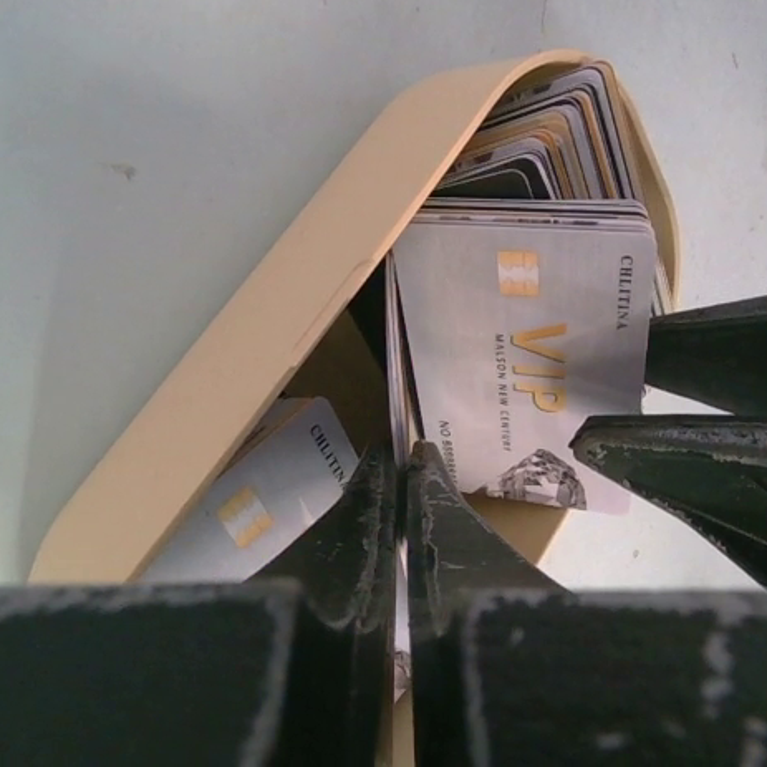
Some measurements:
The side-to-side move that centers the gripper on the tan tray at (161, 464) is 4 centimeters to the left.
